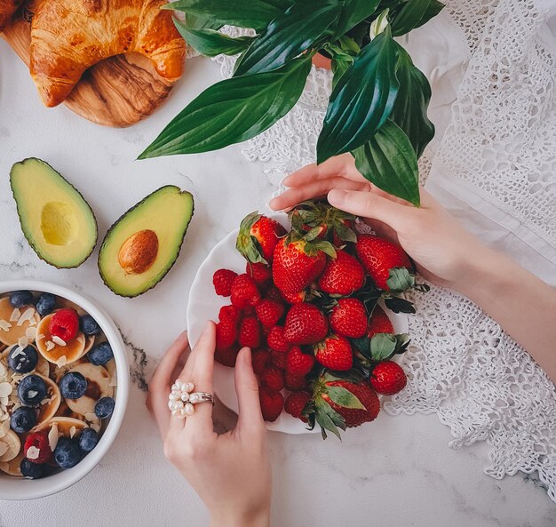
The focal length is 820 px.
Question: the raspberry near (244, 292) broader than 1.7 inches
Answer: No.

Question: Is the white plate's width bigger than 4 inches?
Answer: Yes.

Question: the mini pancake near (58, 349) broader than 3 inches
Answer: No.

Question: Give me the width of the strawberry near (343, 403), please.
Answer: 1.8 inches.

